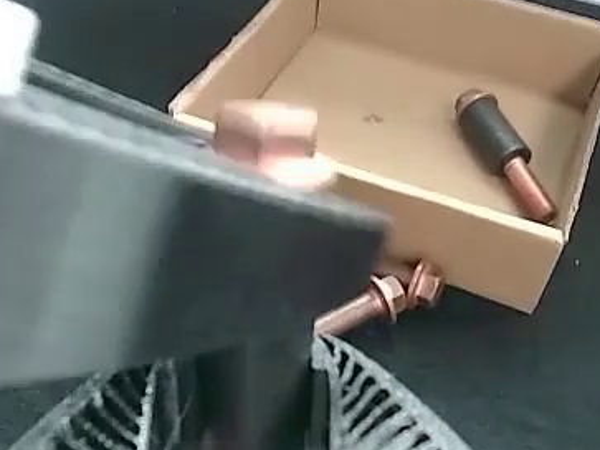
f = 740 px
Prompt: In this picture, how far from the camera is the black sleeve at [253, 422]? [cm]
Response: 11.9 centimeters.

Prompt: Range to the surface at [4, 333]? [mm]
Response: 64 millimeters.

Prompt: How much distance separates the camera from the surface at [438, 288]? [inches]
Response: 11.1 inches.

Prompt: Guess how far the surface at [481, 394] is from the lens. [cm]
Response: 25.5 centimeters.

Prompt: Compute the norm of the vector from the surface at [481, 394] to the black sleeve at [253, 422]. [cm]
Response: 15.5 centimeters.

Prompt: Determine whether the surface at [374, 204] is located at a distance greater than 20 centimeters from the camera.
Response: Yes.

